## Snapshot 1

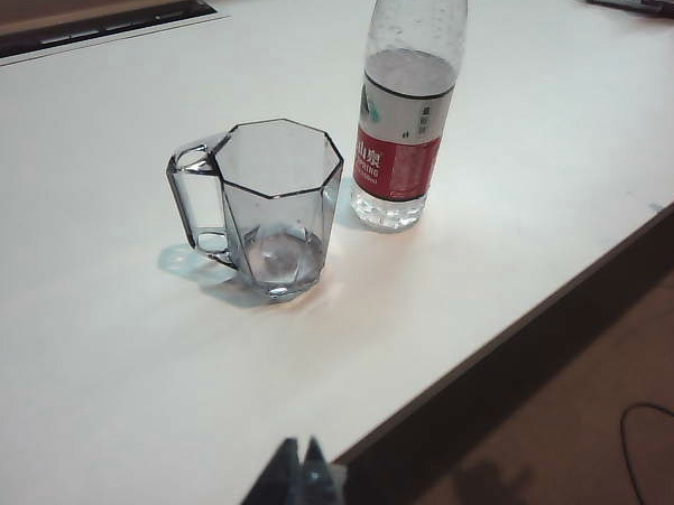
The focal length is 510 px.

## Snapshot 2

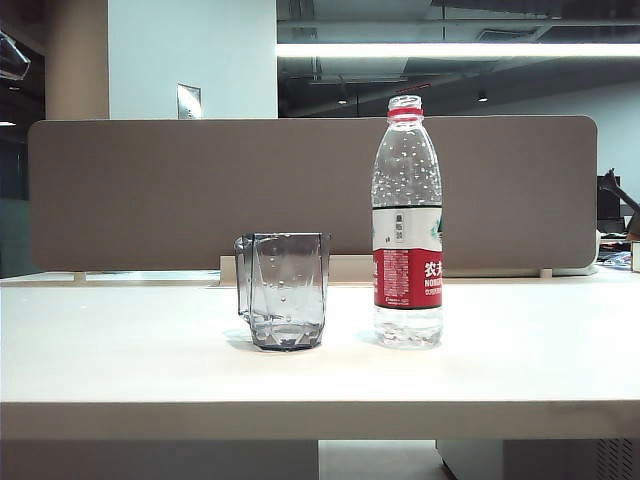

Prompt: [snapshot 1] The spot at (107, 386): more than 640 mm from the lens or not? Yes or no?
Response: No

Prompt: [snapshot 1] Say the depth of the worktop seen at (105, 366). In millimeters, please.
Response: 323

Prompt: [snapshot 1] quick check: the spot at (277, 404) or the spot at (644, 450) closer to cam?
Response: spot at (277, 404)

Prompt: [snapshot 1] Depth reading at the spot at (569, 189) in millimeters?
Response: 478

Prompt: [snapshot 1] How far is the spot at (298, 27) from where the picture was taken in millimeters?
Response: 678

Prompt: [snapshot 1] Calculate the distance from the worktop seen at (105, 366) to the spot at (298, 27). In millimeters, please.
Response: 521

